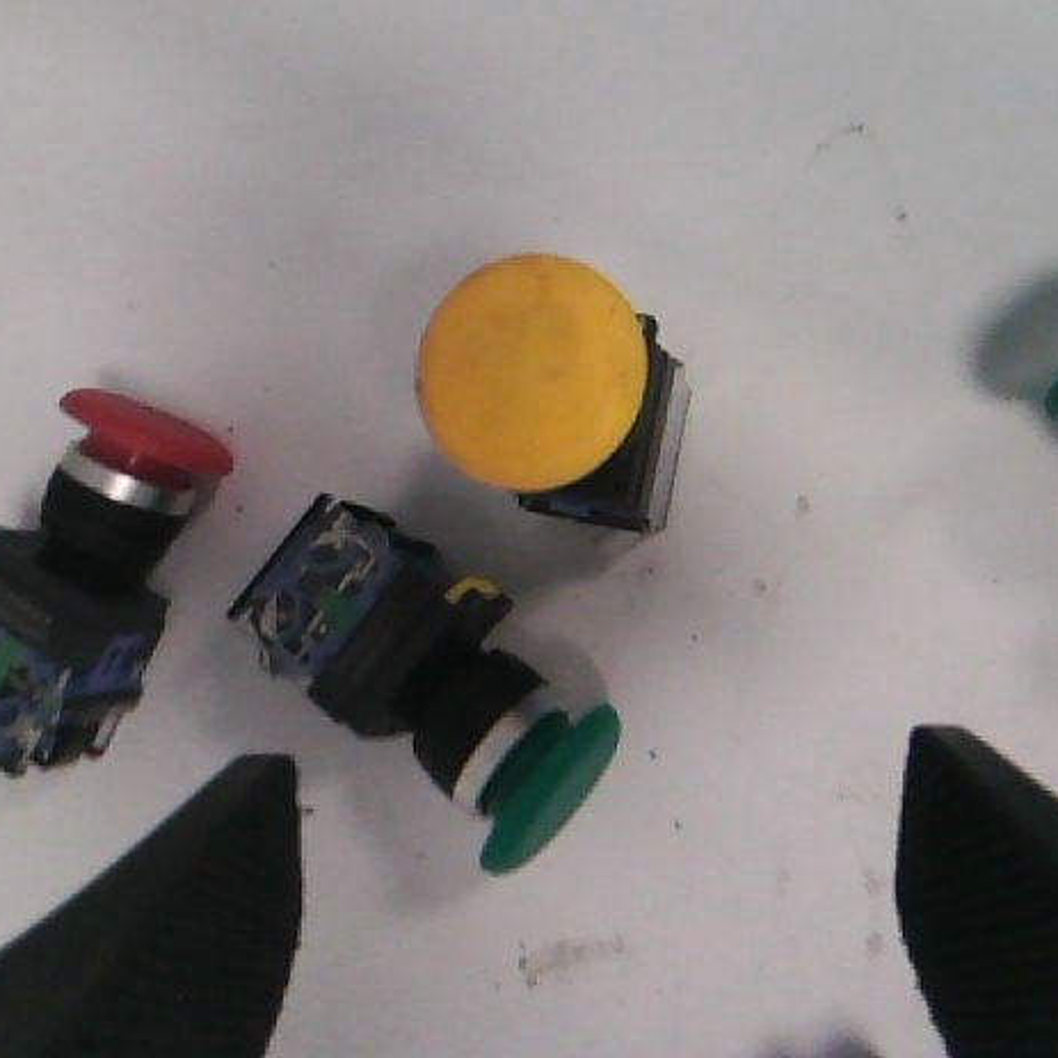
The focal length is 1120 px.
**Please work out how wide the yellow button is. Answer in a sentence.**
The yellow button is approximately 0.038 metres in width.

